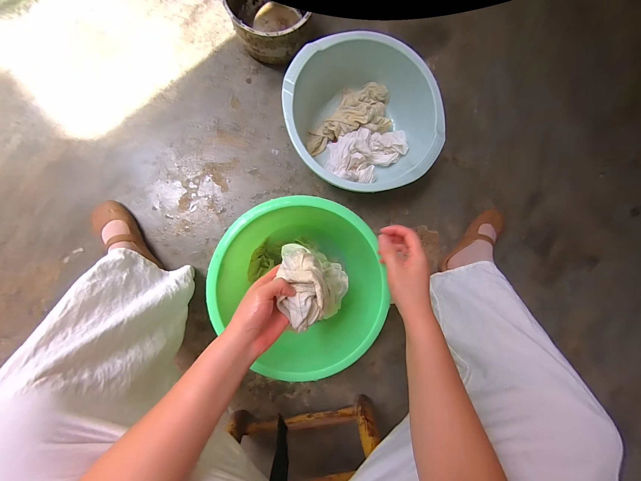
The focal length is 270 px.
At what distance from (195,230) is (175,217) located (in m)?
0.060

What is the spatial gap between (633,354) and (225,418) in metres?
1.226

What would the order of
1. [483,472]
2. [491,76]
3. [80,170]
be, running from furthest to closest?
[491,76] > [80,170] > [483,472]

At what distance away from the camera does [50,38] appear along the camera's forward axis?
27.55 inches

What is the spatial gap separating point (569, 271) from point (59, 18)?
1563mm

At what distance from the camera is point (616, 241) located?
803 millimetres

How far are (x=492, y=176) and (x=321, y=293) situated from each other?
2.281 feet

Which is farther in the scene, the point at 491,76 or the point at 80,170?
the point at 491,76

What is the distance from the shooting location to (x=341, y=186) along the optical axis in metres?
0.612

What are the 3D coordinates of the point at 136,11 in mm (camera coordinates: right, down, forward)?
(-483, -602, 708)

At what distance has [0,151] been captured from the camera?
66.4cm

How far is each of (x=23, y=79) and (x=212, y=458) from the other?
98.1 cm

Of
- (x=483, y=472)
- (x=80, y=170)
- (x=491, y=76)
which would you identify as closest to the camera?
(x=483, y=472)

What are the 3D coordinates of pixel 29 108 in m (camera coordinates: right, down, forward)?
(-0.726, -0.330, 0.674)

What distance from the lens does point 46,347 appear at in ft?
1.145

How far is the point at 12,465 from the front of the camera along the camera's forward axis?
0.256 m

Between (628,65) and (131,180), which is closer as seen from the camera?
(131,180)

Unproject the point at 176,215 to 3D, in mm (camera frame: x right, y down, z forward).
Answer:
(-380, -66, 711)

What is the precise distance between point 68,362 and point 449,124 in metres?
0.934

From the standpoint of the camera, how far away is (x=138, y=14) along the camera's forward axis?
710 millimetres

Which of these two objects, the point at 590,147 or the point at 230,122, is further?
the point at 590,147

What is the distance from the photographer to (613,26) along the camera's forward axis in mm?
795

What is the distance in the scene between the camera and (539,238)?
0.788 m
